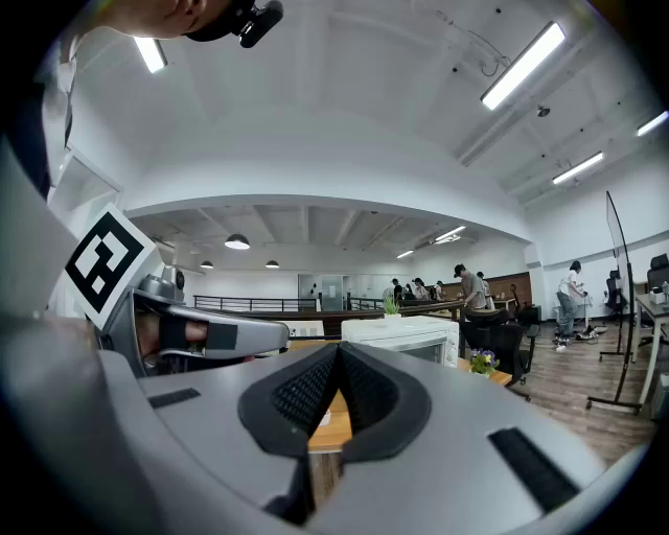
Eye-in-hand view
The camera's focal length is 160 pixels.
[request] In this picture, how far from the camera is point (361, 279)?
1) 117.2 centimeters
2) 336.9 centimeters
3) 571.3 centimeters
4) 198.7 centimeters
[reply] 3
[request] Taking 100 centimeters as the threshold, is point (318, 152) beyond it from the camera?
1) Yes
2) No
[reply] 1
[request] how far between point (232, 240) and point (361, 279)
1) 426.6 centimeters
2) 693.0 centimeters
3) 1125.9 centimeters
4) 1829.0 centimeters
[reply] 1
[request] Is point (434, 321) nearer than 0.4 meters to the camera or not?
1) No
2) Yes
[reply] 1
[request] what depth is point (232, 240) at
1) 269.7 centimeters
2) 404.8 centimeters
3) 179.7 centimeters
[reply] 1
